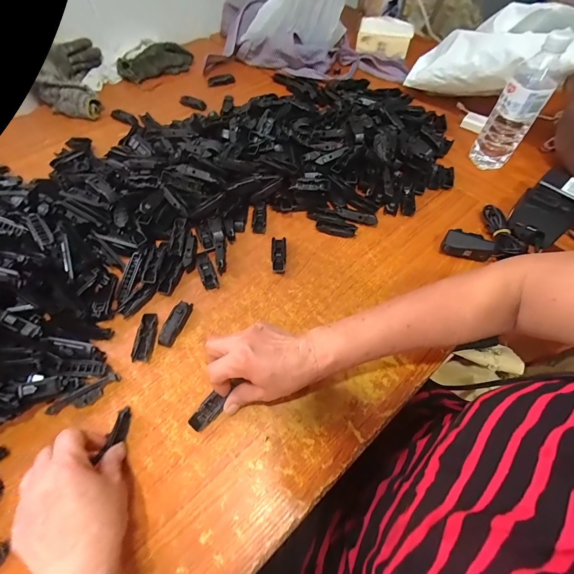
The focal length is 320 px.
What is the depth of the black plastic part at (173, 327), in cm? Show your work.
Edges: (187, 302), (162, 346)
Physical size ≈ 6.8 cm
Apparent size = √((187 − 162)² + (346 − 302)²) = 51 px
Depth = focal length × physical size ÷ apparent size = 320 × 6.8 ÷ 51 = 42.7 cm
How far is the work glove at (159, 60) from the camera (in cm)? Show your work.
Edges: (117, 72), (191, 53)
Physical size ≈ 18.5 cm
Apparent size = √((191 − 117)² + (72 − 53)²) = 76 px
Depth = focal length × physical size ÷ apparent size = 320 × 18.5 ÷ 76 = 77.9 cm
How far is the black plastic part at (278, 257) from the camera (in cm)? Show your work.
Edges: (278, 239), (278, 274)
Physical size ≈ 5.5 cm
Apparent size = 274 − 239 = 35 px
Depth = focal length × physical size ÷ apparent size = 320 × 5.5 ÷ 35 = 50.3 cm
